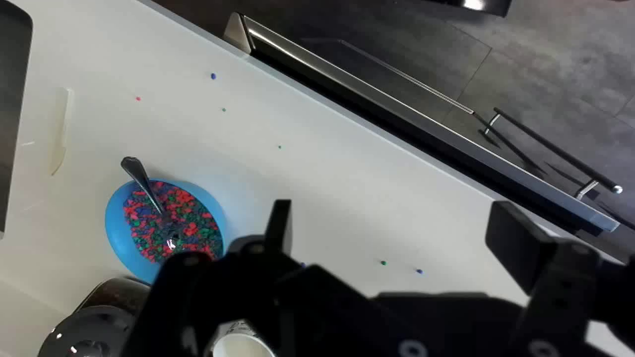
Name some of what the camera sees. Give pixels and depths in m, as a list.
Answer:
- tabletop (348,194): 0.501 m
- blue bowl (119,230): 0.525 m
- sink (11,109): 0.554 m

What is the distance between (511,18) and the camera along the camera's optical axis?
1268 mm

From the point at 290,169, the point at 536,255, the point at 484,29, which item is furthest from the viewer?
the point at 484,29

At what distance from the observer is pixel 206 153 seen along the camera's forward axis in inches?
20.34

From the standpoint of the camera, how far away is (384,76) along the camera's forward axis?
4.583ft

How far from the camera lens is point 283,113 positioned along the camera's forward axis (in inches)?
18.71

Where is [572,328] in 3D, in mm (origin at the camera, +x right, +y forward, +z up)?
(52, 75, -31)

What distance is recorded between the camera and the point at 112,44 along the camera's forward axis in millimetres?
483

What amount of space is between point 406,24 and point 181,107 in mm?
1083

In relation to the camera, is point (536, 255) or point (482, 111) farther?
point (482, 111)

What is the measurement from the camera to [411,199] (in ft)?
1.60

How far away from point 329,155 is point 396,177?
9.3 cm

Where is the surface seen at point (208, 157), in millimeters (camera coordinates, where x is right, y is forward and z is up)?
(-159, 518, 32)

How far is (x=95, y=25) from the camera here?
478mm

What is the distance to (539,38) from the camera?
4.183ft

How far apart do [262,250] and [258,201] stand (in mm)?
422

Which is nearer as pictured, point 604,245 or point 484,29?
point 604,245

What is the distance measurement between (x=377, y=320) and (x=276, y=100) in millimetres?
421
